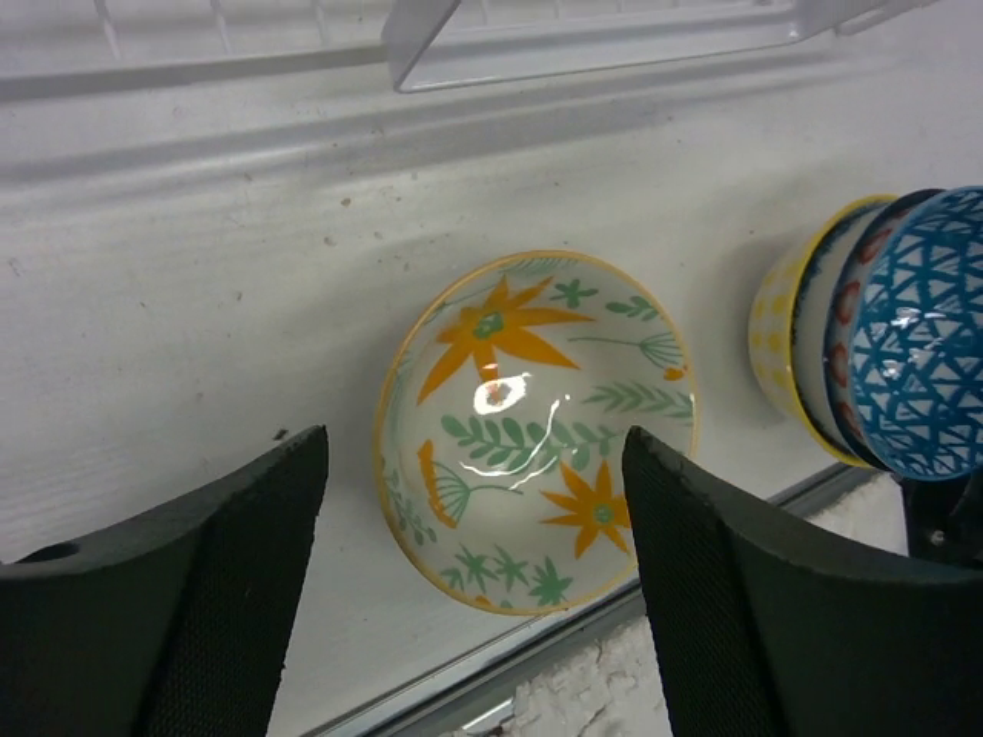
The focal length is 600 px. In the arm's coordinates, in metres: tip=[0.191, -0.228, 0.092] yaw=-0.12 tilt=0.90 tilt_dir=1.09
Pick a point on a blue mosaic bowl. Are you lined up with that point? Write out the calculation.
Blue mosaic bowl: at (916, 337)
Spot straight below the gripper: (398, 440)
Offset right in the picture ≈ 0.247 m
Offset up in the picture ≈ 0.040 m
Picture right, in the arm's axes = (cos(yaw), sin(yaw)) = (cos(-0.12), sin(-0.12)) = (0.993, -0.120)
Picture up, in the arm's axes = (-sin(yaw), cos(yaw)) = (0.120, 0.993)
Move = offset right × picture right + offset up × picture up = 0.247 × (0.993, -0.120) + 0.040 × (0.120, 0.993) = (0.250, 0.010) m
Target = tip + move = (0.191, -0.228) + (0.250, 0.010) = (0.441, -0.218) m
Length of the move = √(0.250² + 0.010²) = 0.250 m
Lined up (within 0.02 m)? 0.250 ≥ 0.02, so no
